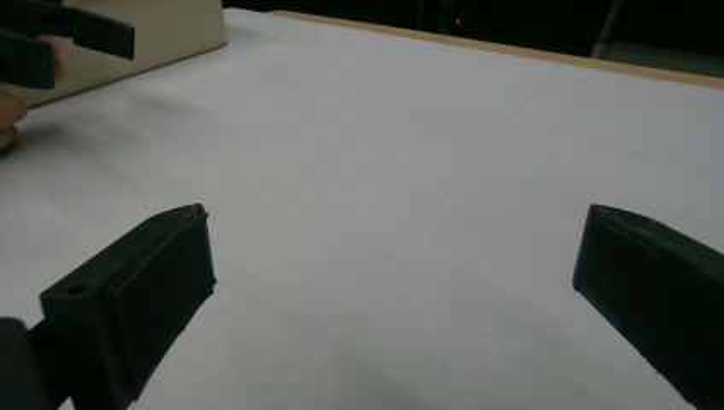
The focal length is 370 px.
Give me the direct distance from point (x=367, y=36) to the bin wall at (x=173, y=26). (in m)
0.221
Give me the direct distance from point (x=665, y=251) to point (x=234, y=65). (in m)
0.408
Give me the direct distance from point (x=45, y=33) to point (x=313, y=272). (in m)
0.245
